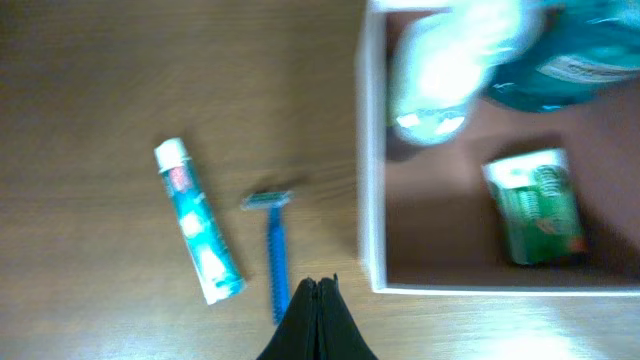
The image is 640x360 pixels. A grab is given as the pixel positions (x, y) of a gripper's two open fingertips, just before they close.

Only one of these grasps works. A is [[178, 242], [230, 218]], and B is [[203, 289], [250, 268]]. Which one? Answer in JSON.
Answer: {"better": "A", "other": "slips"}

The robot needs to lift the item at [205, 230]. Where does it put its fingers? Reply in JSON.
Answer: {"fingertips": [[177, 229], [223, 208]]}

